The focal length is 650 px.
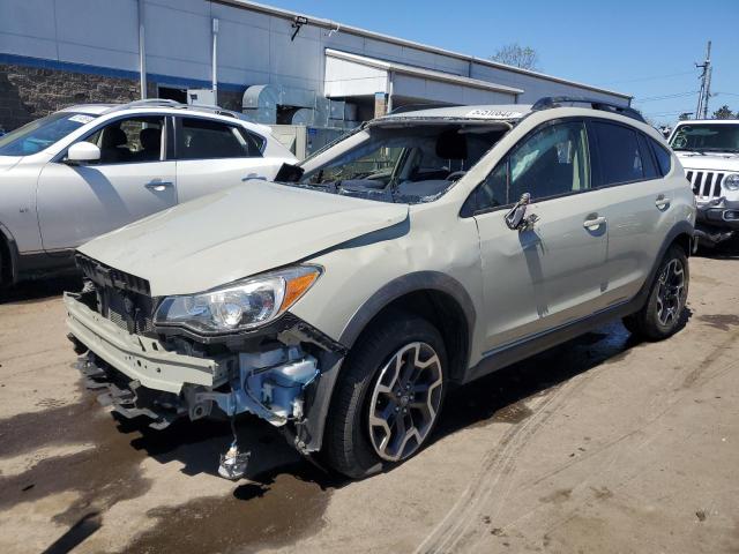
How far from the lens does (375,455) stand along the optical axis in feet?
10.4

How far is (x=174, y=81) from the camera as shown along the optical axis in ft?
57.7

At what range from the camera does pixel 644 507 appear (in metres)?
3.04

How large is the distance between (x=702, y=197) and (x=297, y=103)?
13.5 meters

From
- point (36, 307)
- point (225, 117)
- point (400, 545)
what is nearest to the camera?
point (400, 545)

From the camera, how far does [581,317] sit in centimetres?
429

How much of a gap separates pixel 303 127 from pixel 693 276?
27.2ft

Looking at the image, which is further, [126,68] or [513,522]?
[126,68]

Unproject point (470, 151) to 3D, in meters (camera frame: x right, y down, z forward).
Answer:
(0.66, -0.82, 4.21)

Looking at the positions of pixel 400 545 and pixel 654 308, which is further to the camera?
pixel 654 308

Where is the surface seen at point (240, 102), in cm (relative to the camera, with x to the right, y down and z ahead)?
(-386, -525, 1942)

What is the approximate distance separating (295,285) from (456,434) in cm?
155

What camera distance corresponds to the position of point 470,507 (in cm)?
301

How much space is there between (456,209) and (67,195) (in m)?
4.15

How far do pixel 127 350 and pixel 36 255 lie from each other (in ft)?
11.7

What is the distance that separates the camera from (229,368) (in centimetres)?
272

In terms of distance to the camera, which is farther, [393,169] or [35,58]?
[35,58]

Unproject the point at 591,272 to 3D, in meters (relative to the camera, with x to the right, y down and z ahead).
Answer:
(1.45, -0.03, 4.22)

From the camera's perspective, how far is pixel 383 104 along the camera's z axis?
20906mm

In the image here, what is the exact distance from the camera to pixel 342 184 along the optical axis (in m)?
4.26

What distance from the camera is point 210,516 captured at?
9.49 ft

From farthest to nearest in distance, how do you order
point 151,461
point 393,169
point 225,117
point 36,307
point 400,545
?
point 225,117
point 36,307
point 393,169
point 151,461
point 400,545

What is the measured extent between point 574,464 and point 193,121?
5307 millimetres
